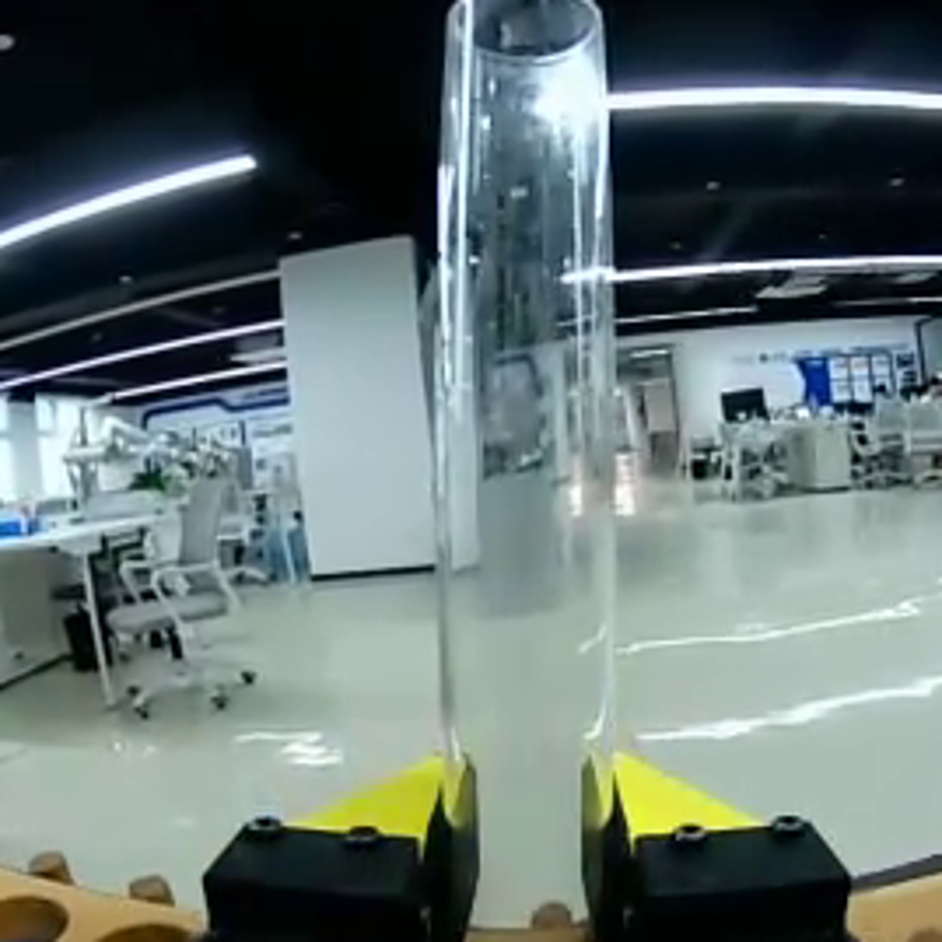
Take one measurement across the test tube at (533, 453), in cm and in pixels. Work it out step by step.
Real size: about 2.2 cm
Opposite edges: (435, 453), (611, 453)
Size in pixels = 611 - 435 = 176 px
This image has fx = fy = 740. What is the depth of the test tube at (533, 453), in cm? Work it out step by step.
Depth = focal length * real size / size in pixels = 740 * 2.2 / 176 = 9.3 cm
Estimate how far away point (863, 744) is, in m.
1.918
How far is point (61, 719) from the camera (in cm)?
244.2
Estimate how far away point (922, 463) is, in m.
5.700
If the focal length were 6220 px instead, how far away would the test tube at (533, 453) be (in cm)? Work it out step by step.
Depth = focal length * real size / size in pixels = 6220 * 2.2 / 176 = 77.8 cm
